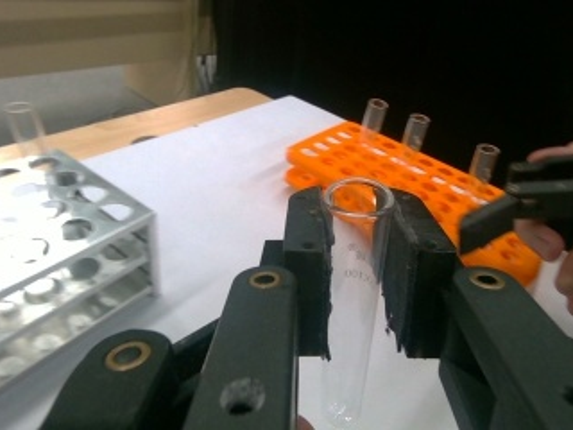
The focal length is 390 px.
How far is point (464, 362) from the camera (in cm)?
7.4
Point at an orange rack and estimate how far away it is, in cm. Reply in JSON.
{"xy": [339, 154], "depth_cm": 39.7}
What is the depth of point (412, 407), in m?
0.245
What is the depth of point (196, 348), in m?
0.067
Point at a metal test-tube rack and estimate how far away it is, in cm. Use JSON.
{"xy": [43, 237], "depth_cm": 20.4}
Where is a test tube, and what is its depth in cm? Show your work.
Pixel: (22, 117)
Edge pixels: (17, 102), (35, 154)
Size in the image = √((35 − 17)² + (154 − 102)²) = 55 px
Actual size ≈ 3.2 cm
Distance = focal length × actual size / size in the image = 390 × 3.2 / 55 = 22.7 cm
